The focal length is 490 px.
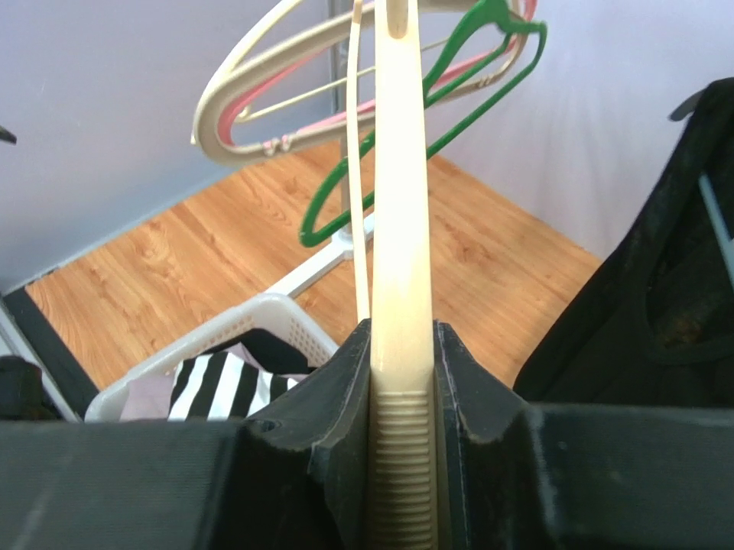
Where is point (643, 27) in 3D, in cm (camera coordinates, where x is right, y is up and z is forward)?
(34.0, 30.4, 57.5)

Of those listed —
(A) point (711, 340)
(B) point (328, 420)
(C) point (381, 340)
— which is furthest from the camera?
(A) point (711, 340)

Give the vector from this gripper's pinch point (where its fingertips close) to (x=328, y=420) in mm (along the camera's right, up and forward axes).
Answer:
(-17, -6, -71)

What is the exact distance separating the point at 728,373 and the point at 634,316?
137 millimetres

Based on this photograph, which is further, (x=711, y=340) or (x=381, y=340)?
(x=711, y=340)

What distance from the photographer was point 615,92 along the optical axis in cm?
64.4

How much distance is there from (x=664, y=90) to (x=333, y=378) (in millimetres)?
678

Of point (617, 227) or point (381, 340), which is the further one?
point (617, 227)

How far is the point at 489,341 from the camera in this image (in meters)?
0.727

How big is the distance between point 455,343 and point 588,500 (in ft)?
0.277

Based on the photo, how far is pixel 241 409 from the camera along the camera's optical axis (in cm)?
49.5

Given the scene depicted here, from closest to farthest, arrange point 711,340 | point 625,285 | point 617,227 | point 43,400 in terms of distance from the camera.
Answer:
1. point 711,340
2. point 625,285
3. point 43,400
4. point 617,227

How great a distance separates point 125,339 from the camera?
28.81 inches

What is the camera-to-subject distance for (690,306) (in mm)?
378

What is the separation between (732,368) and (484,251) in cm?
54.4

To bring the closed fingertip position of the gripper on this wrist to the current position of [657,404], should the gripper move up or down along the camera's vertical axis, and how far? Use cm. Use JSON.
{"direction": "down", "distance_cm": 8.4}

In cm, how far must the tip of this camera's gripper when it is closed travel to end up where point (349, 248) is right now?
65.7

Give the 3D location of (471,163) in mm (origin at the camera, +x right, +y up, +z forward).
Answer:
(201, 213, 929)

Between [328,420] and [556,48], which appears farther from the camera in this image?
[556,48]

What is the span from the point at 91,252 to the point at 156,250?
0.332 feet

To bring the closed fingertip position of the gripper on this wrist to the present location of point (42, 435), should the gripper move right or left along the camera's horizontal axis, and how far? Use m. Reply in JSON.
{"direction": "left", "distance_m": 0.033}

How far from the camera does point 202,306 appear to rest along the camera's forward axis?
76.5 cm

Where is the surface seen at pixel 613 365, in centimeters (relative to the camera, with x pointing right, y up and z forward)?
(22.9, -8.4, 43.9)

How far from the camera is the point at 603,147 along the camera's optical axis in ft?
2.299

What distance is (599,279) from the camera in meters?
0.524

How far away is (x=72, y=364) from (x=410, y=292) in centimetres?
73.3

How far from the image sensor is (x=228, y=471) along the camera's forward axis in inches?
1.62
